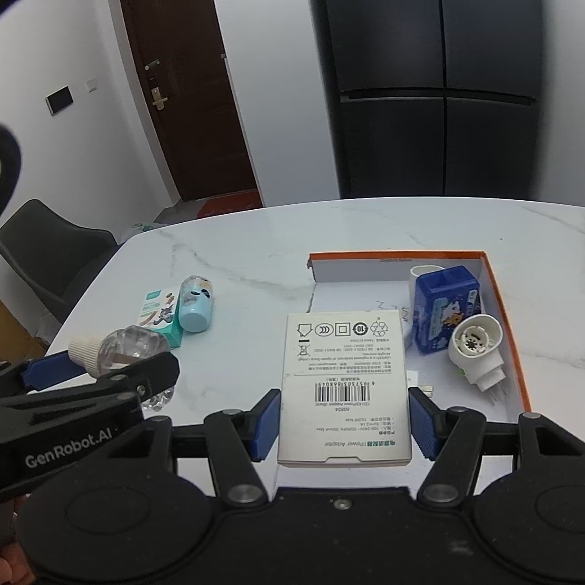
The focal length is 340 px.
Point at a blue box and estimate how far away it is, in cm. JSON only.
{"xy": [444, 306], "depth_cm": 31.2}
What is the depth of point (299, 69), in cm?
97.9
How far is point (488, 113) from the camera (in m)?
1.047
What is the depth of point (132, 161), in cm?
184.8
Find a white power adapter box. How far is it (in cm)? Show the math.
Location: (345, 374)
Endpoints: (281, 391), (407, 387)
Apparent span = √((407 - 281)² + (391 - 387)²) = 126 px
Physical span ≈ 5.2 cm
Depth = focal length · physical span / apparent span = 340 · 5.2 / 126 = 14.0 cm
